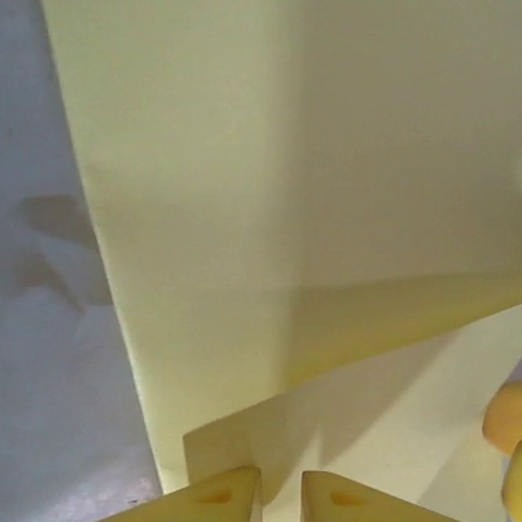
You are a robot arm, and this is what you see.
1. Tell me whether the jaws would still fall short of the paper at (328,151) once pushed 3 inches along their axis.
No
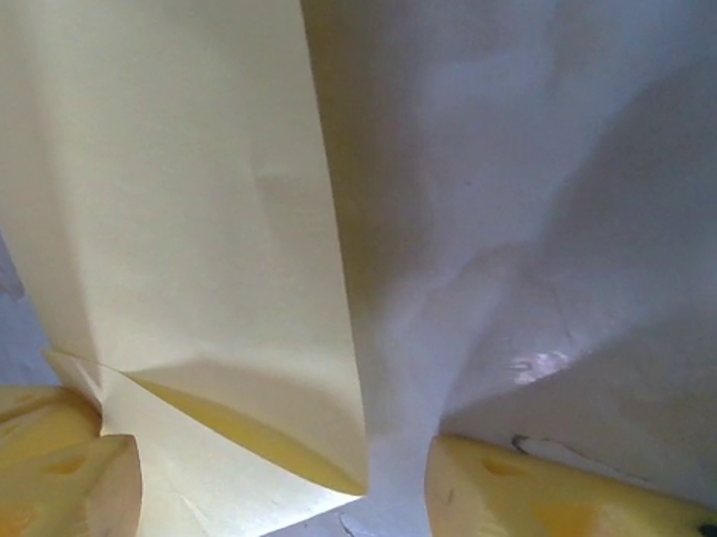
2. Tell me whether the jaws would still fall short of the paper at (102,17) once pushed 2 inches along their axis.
No
